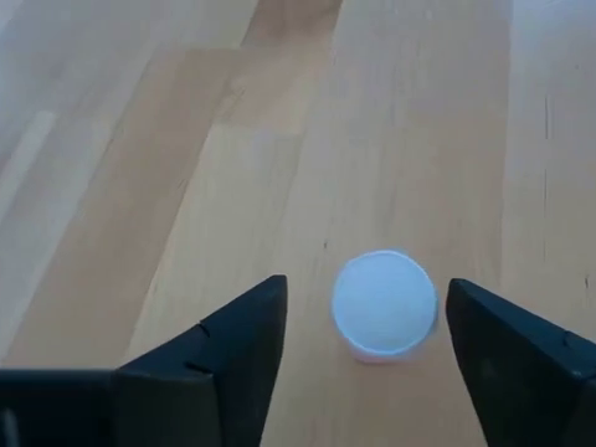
Compare the depth of the small white-capped bottle at (385,306) and the surface at (330,349). Which is farther? Answer: The surface at (330,349)
Compare the depth of the surface at (335,42) and the surface at (320,179). Which is farther? Answer: The surface at (335,42)
Compare the depth of the surface at (501,137) and the surface at (240,407). Which is farther? Answer: The surface at (501,137)
Looking at this photo, what's the depth of the surface at (404,145)? In cm, please. Round it. Answer: ~18 cm
i need the depth for the surface at (570,44)
In cm, please. Round it. Answer: ~19 cm
Give the 3D distance separating the small white-capped bottle at (385,306) and the surface at (570,44). In cm, please. Round it. Answer: ~19 cm
From the surface at (335,42), how far is the surface at (501,137)? In cm, please. Round it. Answer: ~10 cm
